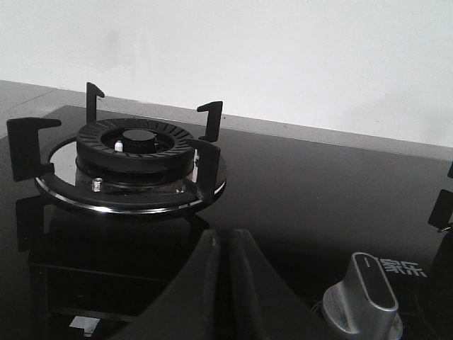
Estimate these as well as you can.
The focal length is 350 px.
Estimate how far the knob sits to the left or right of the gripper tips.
right: 7.0 cm
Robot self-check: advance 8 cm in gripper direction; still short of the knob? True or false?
false
